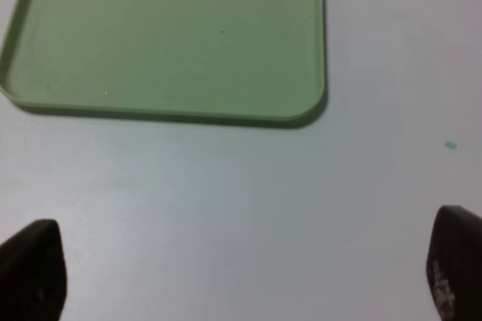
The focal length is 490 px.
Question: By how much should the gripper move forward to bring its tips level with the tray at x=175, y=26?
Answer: Approximately 31.4 centimeters.

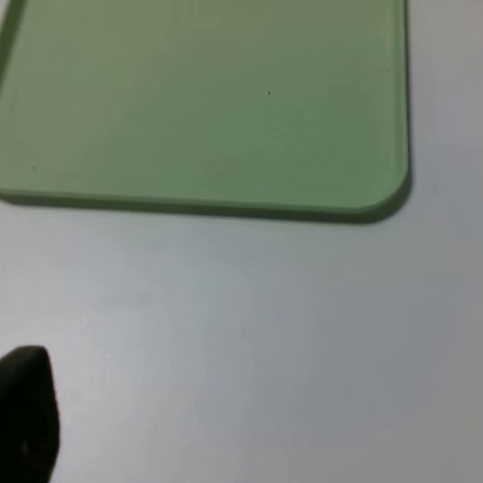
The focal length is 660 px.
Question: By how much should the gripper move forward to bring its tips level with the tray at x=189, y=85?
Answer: Approximately 31.4 centimeters.

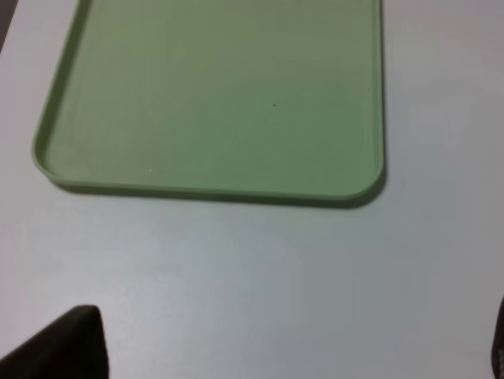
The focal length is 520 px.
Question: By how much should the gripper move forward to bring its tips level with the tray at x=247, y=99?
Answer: Approximately 31.3 centimeters.

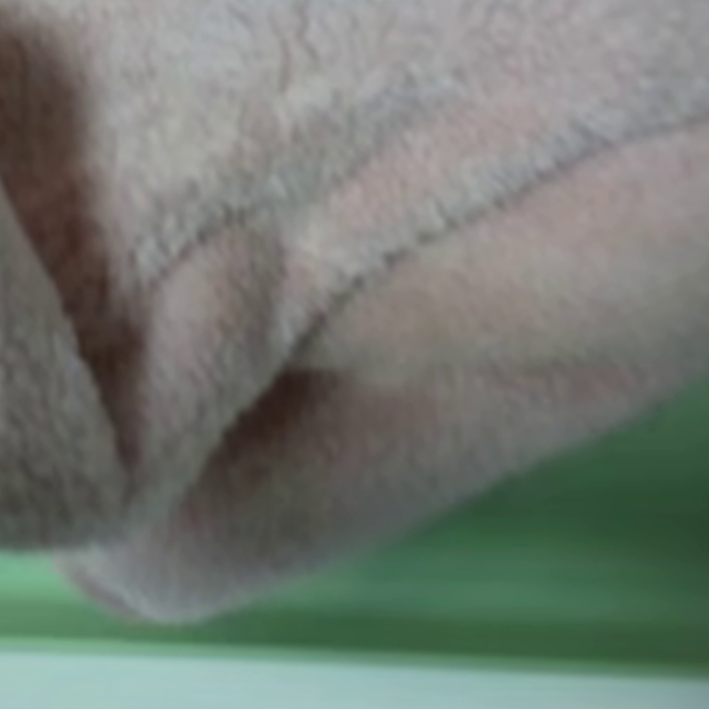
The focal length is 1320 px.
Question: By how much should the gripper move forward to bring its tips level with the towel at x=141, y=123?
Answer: Approximately 6.2 centimeters.

